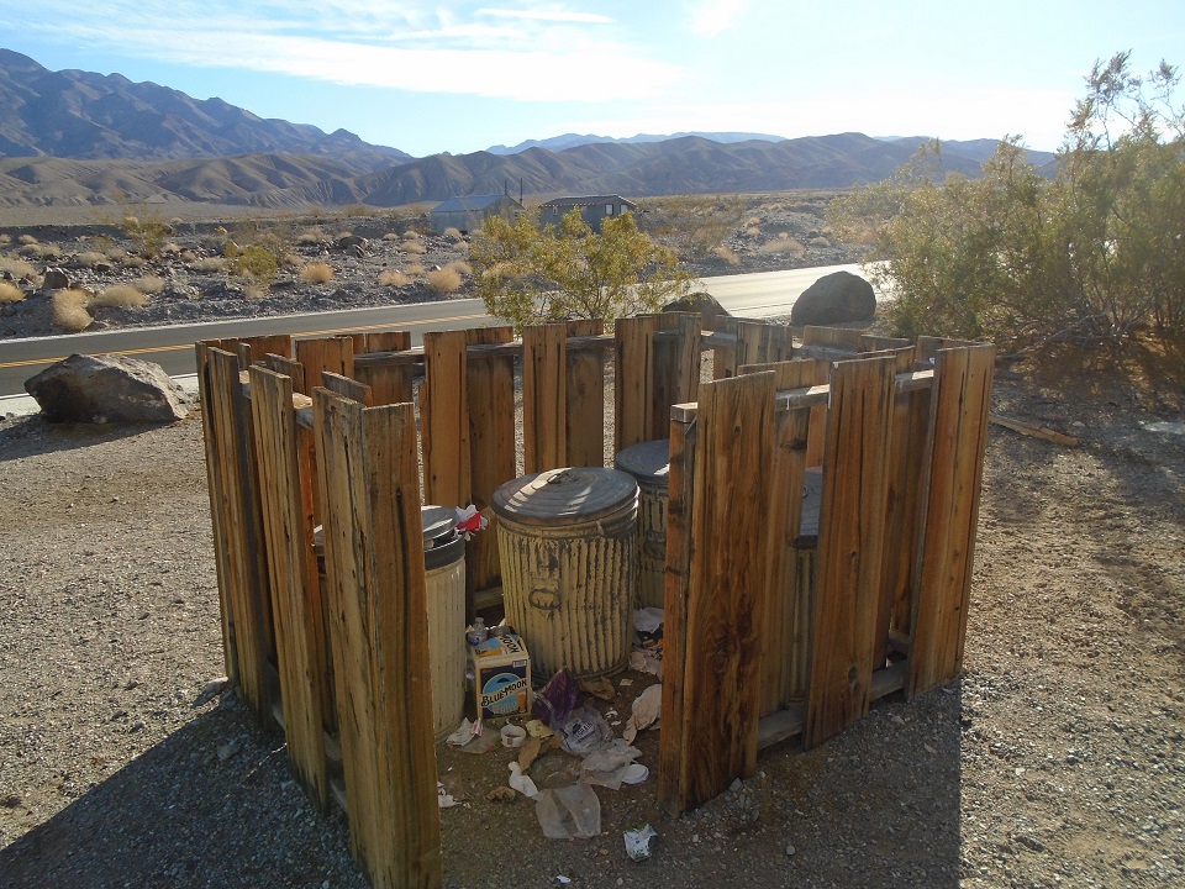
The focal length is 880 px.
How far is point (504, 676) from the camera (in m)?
3.686
